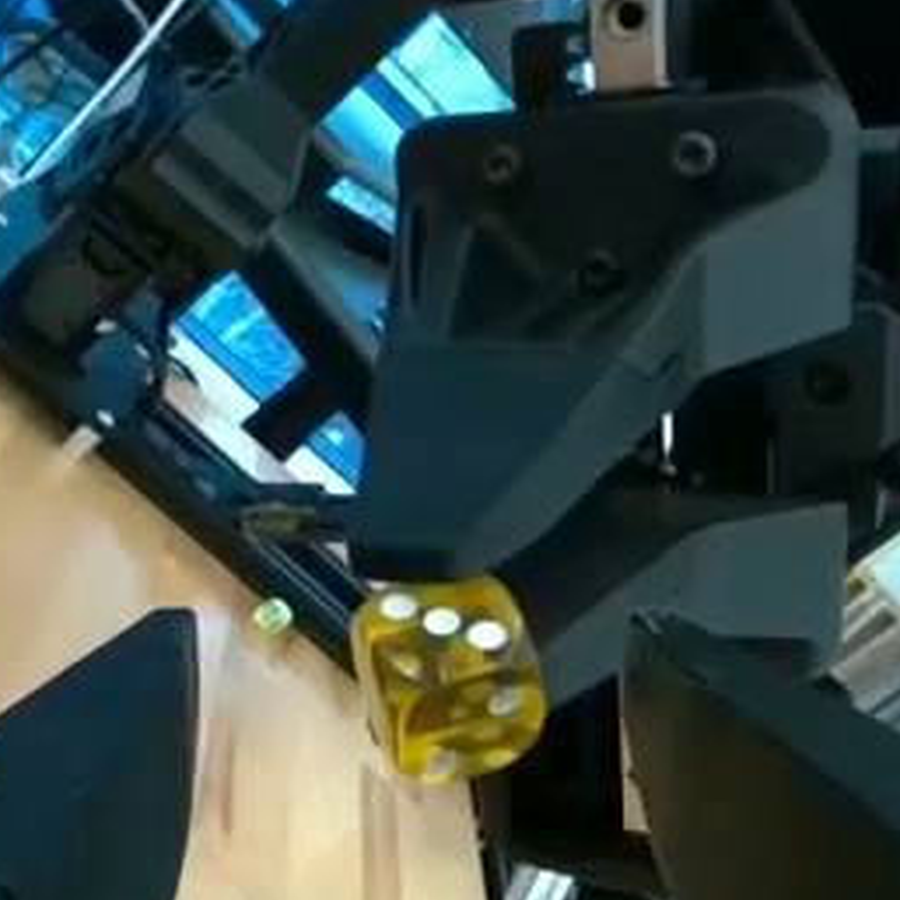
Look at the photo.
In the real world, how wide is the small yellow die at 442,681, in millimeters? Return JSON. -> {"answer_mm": 17}
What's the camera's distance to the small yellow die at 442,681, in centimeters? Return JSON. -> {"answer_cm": 10.3}
